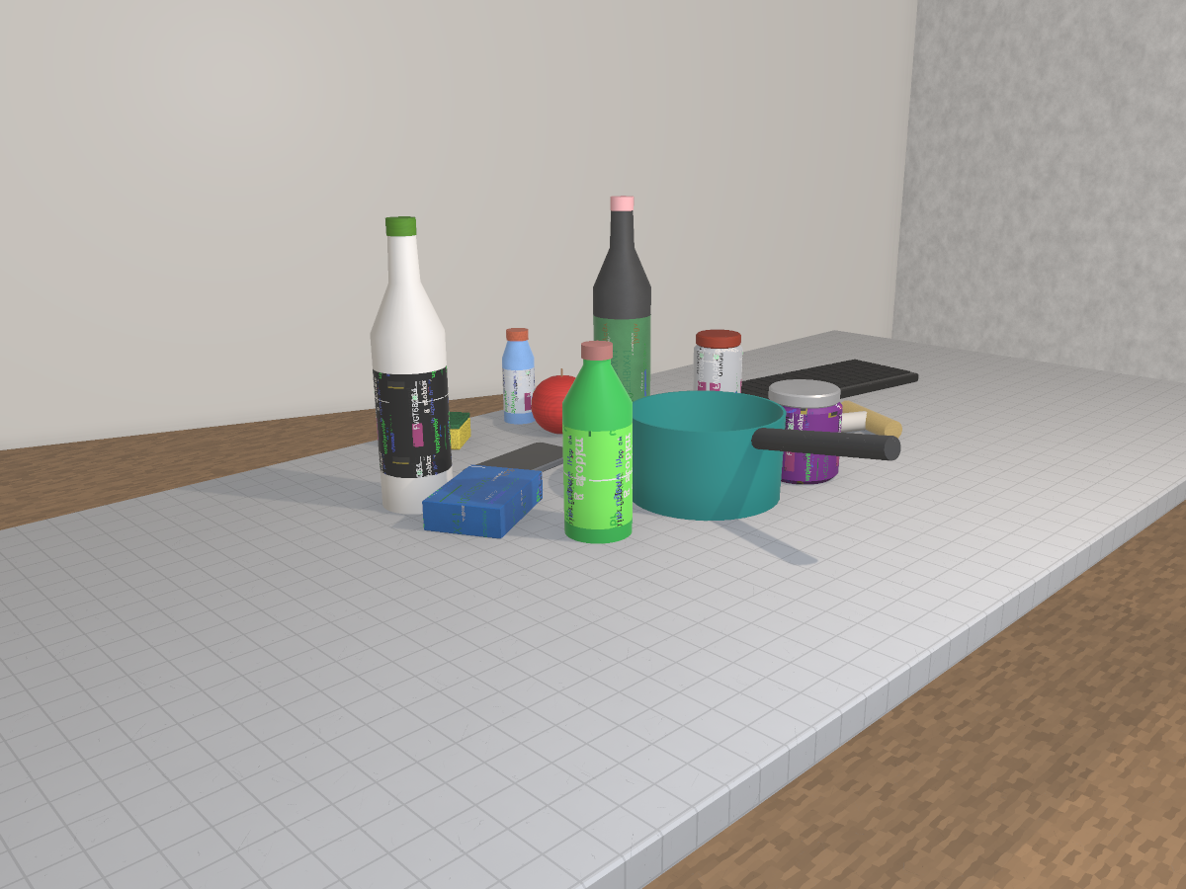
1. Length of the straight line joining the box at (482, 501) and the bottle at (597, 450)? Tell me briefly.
About 134 millimeters, straight-line.
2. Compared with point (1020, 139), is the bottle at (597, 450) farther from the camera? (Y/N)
N
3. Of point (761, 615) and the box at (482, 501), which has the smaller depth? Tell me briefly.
Should be point (761, 615).
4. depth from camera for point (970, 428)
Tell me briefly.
Roughly 1359 millimeters.
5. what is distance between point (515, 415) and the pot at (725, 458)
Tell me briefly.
441 millimeters or so.
